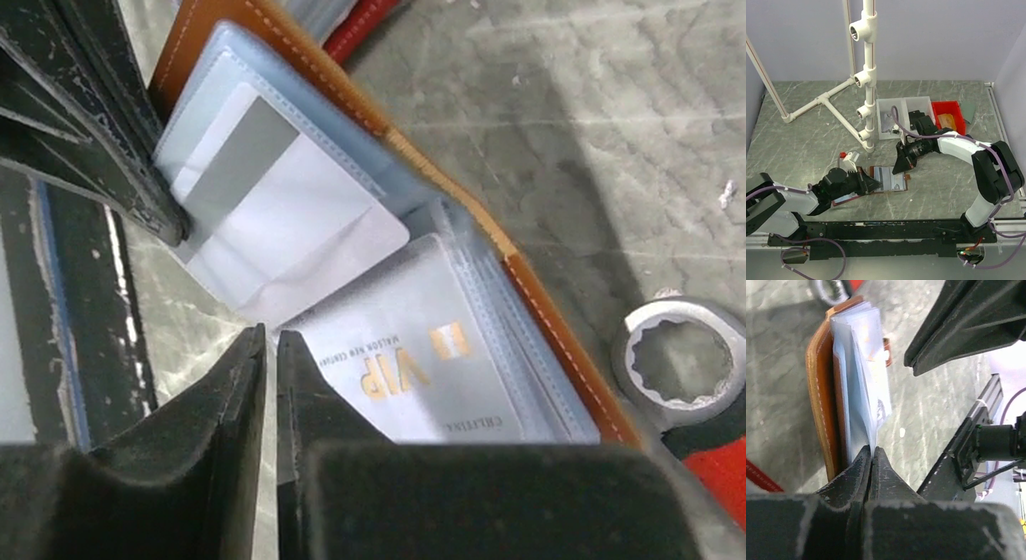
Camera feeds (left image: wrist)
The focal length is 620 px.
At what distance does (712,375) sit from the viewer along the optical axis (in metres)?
0.17

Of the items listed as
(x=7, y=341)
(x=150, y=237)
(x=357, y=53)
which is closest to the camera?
(x=357, y=53)

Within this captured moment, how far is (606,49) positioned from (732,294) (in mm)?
72

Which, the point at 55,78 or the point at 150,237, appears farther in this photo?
the point at 150,237

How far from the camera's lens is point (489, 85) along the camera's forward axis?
19.4 cm

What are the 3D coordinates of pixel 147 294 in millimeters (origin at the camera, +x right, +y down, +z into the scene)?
(-111, 7, 293)

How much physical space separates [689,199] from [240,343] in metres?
0.12

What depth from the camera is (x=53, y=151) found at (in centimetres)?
18.4

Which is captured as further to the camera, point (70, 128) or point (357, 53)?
point (357, 53)

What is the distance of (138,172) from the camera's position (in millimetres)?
167

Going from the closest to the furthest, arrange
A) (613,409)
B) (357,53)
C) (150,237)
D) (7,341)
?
(613,409), (357,53), (150,237), (7,341)

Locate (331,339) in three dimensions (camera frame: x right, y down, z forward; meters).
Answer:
(-0.012, 0.016, 0.168)

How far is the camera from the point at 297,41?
133 mm

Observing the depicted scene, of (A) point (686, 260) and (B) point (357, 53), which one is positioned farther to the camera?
(B) point (357, 53)

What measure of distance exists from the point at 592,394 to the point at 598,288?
38mm

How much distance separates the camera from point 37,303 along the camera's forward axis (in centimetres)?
34.5

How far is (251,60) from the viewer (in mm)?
132

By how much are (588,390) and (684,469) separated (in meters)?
0.04

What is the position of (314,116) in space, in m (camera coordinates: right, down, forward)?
(-0.013, -0.036, 0.136)

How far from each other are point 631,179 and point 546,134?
27 mm

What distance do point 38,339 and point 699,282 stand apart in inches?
13.10

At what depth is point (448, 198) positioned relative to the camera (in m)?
0.15

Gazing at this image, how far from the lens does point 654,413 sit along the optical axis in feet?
0.54
